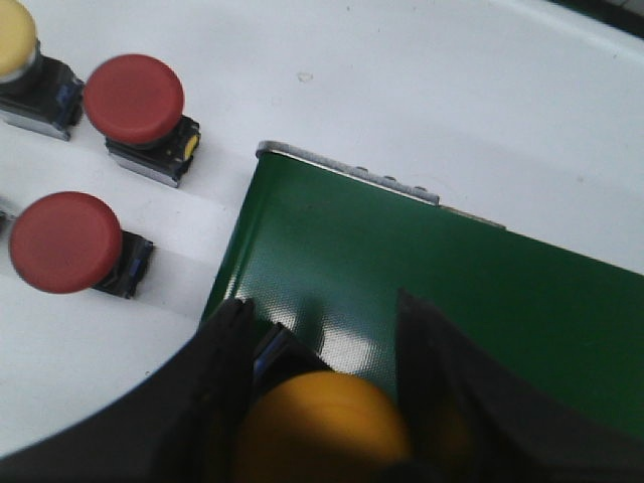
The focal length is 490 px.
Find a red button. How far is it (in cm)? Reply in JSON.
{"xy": [65, 240], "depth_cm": 17.9}
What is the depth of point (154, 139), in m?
0.199
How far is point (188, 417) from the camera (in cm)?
7.3
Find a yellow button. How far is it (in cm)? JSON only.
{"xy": [16, 22], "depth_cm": 19.3}
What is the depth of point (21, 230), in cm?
17.8
